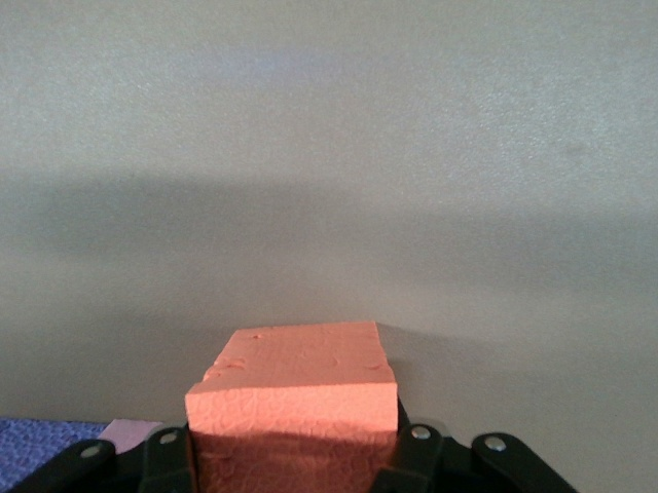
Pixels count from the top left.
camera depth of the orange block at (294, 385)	0.11 meters
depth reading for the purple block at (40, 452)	0.16 meters
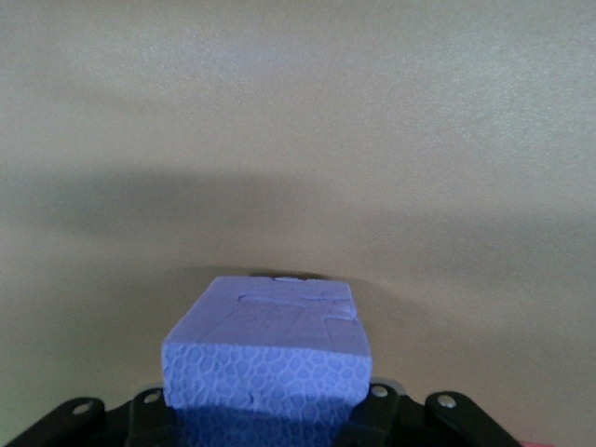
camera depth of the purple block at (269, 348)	0.10 meters
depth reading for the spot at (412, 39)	0.15 meters
